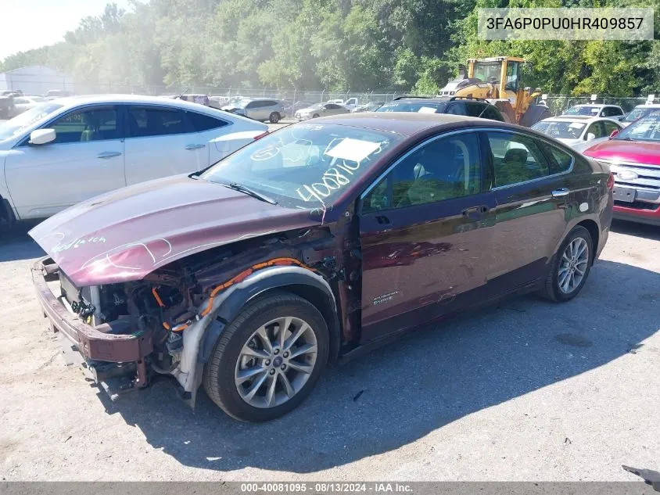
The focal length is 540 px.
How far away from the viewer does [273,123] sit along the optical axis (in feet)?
117

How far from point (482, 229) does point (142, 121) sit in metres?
4.68

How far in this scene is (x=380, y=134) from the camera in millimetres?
3816

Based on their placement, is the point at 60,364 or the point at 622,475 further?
the point at 60,364

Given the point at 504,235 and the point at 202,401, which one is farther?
the point at 504,235

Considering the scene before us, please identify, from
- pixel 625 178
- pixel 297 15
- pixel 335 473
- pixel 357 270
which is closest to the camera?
pixel 335 473

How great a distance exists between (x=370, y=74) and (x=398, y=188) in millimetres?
49313

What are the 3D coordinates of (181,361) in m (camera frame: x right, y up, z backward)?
(-0.78, -0.60, -2.86)

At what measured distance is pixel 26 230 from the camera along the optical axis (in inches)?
278

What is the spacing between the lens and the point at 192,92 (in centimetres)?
5789

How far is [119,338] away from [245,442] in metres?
0.91

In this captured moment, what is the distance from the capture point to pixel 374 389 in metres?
3.59

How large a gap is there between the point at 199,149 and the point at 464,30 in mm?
42008

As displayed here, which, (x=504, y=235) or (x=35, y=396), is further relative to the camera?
(x=504, y=235)

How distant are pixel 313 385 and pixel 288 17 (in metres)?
68.7

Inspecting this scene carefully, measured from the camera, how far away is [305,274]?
3108 millimetres

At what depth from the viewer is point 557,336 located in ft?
14.7

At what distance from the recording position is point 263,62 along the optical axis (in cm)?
6557

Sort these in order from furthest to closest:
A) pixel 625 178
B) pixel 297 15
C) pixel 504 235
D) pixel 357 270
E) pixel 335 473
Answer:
pixel 297 15 → pixel 625 178 → pixel 504 235 → pixel 357 270 → pixel 335 473

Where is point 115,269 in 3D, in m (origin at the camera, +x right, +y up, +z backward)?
(-1.10, -0.11, -2.77)

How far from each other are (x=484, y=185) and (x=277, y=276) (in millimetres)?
1923

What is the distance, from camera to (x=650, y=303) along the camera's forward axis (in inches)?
206

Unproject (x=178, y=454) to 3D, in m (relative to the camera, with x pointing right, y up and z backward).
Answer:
(-0.81, -1.11, -2.91)
